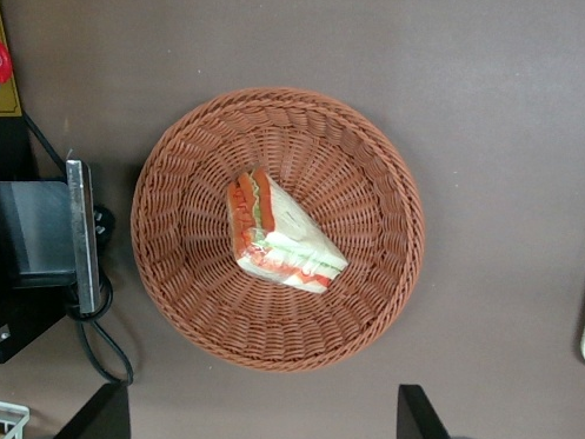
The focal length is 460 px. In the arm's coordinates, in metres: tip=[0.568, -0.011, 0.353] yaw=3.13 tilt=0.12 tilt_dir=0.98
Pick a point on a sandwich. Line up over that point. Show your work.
Sandwich: pixel (279, 234)
Going straight down, the gripper lands at: (306, 219)
Offset right in the image: about -0.019 m
Offset up in the image: about 0.002 m
Image right, in the arm's axes = (cos(yaw), sin(yaw)) = (cos(3.13), sin(3.13)) = (-1.000, 0.012)
Image up, in the arm's axes = (-sin(yaw), cos(yaw)) = (-0.012, -1.000)
Move = offset right * image right + offset up * image up = -0.019 * (-1.000, 0.012) + 0.002 * (-0.012, -1.000) = (0.019, -0.002) m
New position = tip + move = (0.568, -0.011) + (0.019, -0.002) = (0.587, -0.013) m
Length of the move = sqrt(0.019^2 + (-0.002)^2) = 0.019 m
Lined up already (within 0.02 m)? 0.019 < 0.02, so yes
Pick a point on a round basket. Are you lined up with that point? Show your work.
Round basket: pixel (174, 157)
Going straight down, the gripper lands at: (306, 219)
Offset right in the image: about -0.132 m
Offset up in the image: about 0.058 m
Image right, in the arm's axes = (cos(yaw), sin(yaw)) = (cos(3.13), sin(3.13)) = (-1.000, 0.012)
Image up, in the arm's axes = (-sin(yaw), cos(yaw)) = (-0.012, -1.000)
Move = offset right * image right + offset up * image up = -0.132 * (-1.000, 0.012) + 0.058 * (-0.012, -1.000) = (0.131, -0.060) m
New position = tip + move = (0.568, -0.011) + (0.131, -0.060) = (0.699, -0.071) m
Length of the move = sqrt(0.131^2 + (-0.060)^2) = 0.144 m
Lined up (within 0.02 m)? 0.144 >= 0.02, so no
